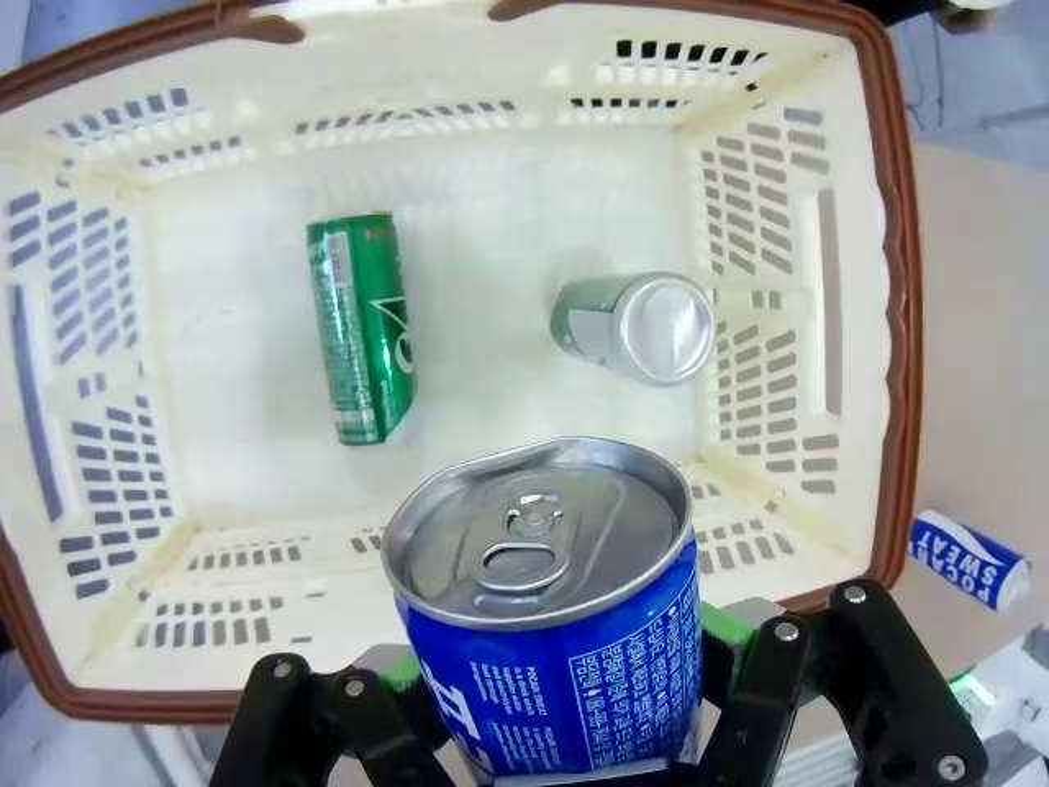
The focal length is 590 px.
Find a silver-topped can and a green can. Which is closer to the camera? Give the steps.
Silver-topped can: pixel (635, 323), depth ~ 25.4 cm
Green can: pixel (361, 323), depth ~ 31.4 cm
Depths: 25.4 < 31.4
Answer: silver-topped can
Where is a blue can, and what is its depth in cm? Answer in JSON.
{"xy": [548, 615], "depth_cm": 8.2}
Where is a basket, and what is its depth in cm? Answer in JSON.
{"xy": [787, 327], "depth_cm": 28.8}
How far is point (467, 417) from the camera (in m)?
0.384
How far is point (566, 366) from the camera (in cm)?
38.8
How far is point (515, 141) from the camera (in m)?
0.355
